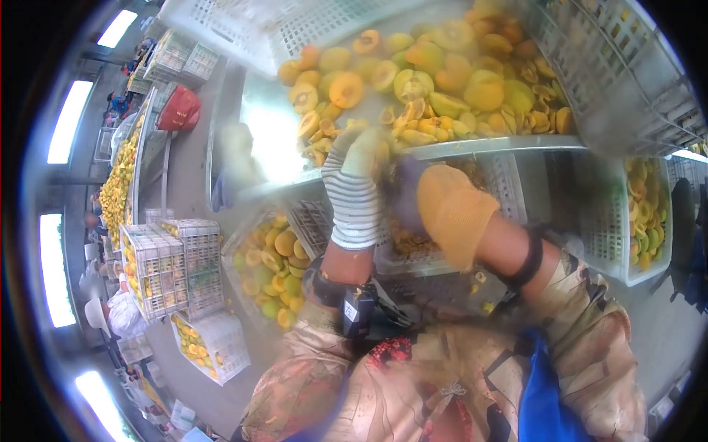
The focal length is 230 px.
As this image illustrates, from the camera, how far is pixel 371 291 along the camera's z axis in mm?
232

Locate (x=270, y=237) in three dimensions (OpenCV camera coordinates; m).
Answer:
(-0.302, 0.025, 0.604)

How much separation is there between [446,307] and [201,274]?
1134 millimetres

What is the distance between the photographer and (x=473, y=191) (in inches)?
8.22

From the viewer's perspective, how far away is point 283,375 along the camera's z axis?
200 millimetres

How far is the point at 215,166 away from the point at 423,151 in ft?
1.450

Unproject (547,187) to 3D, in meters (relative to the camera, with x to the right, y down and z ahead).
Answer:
(0.604, -0.145, 0.615)

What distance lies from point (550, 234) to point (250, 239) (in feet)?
2.488

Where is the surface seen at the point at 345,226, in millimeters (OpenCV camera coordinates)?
(-32, -2, 237)

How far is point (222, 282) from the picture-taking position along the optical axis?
1.044m

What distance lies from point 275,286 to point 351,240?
515 millimetres

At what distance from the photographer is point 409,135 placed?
283 mm

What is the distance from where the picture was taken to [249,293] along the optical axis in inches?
26.58

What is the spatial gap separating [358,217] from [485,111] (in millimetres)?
239

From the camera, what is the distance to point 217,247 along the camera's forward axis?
1.002m

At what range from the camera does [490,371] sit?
15.6cm

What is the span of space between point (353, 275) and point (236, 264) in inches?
24.44

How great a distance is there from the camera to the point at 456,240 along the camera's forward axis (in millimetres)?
199
